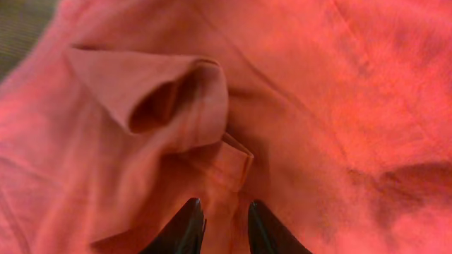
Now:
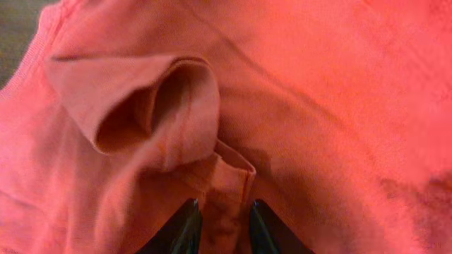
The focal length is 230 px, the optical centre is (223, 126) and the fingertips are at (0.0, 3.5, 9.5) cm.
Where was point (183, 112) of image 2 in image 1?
[198, 105]
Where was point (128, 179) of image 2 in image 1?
[148, 157]
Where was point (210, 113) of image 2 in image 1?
[221, 108]
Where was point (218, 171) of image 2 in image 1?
[222, 156]
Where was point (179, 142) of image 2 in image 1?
[194, 129]
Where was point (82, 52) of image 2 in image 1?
[101, 42]
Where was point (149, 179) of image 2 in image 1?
[165, 159]
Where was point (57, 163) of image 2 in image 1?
[77, 141]
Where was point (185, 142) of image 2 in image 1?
[200, 130]
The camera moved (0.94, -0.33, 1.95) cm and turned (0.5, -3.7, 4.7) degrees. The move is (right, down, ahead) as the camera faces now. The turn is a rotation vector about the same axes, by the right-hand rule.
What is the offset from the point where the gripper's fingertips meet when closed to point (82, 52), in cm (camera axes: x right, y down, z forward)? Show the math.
Same point in image 1: (101, 42)
Lens distortion: small
Without the rotation = (101, 42) rotated by (-0.5, 3.7, -4.7) degrees = (114, 56)
Disparity in x = 114 - 82 = 32 px
Pixels from centre = 114 - 223 = -109 px
Depth = (focal length * move right - pixels from centre * move ahead) / disparity = (230 * 0.94 - (-109) * 1.95) / 32 = (216.2 - (-212.55)) / 32 = 428.75 / 32 = 13.4 cm
Right of the camera = (x - centre x) * depth / focal length = (82 - 223) * 13.4 / 230 = -8.2 cm
Down from the camera = (y - centre y) * depth / focal length = (52 - 126) * 13.4 / 230 = -4.3 cm
Offset = (right, down, depth) - fingertips = (-8.2, -4.3, 13.4) - (0.0, 3.5, 9.5) = (-8.2, -7.8, 3.9) cm
If I closed now, would that point be between the fingertips? no
